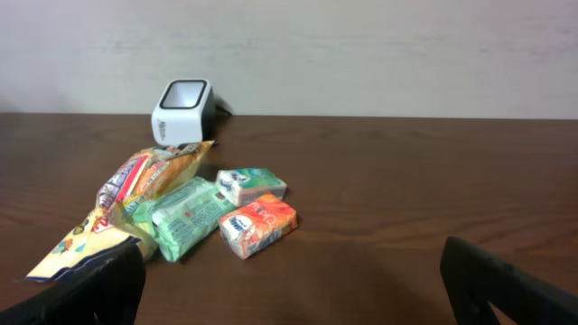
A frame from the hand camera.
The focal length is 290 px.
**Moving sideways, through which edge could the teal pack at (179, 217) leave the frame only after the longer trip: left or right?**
right

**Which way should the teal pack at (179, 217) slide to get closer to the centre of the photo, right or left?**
right

